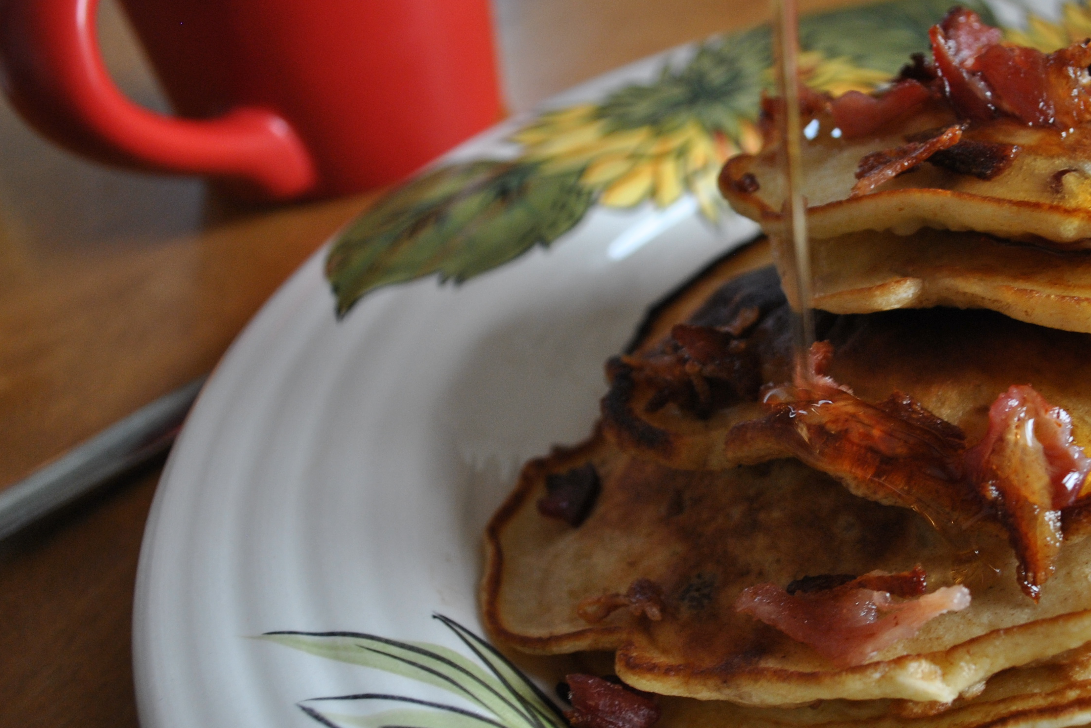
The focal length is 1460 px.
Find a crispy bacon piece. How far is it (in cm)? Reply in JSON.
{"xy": [865, 444], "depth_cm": 18.7}
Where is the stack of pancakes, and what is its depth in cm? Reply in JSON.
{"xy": [922, 419], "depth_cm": 18.8}
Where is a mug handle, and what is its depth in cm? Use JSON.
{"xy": [69, 47], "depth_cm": 27.3}
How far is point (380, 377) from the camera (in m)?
0.24
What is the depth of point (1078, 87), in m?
0.21
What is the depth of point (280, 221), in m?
0.34
